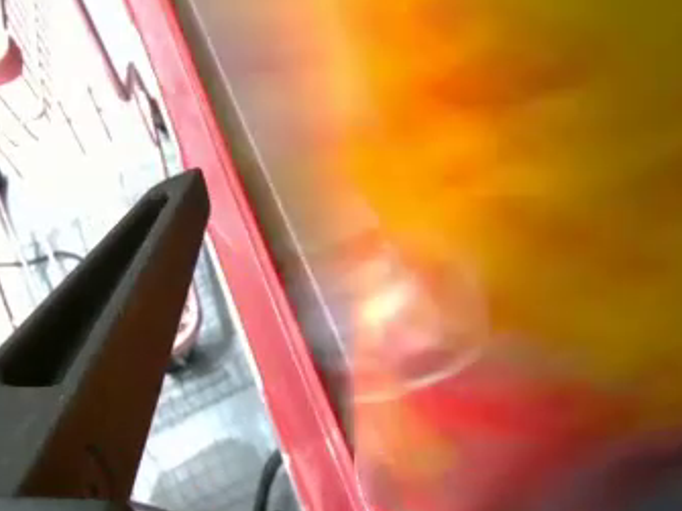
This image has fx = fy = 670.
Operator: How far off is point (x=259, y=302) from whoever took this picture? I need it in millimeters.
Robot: 258 mm
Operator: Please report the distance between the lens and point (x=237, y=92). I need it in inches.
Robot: 11.8 in
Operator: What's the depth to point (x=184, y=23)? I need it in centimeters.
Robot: 32.8 cm
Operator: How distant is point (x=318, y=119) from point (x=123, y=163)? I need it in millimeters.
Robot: 1272 mm
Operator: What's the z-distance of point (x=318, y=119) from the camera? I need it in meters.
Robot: 0.289 m
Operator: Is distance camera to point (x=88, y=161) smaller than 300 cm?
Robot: Yes
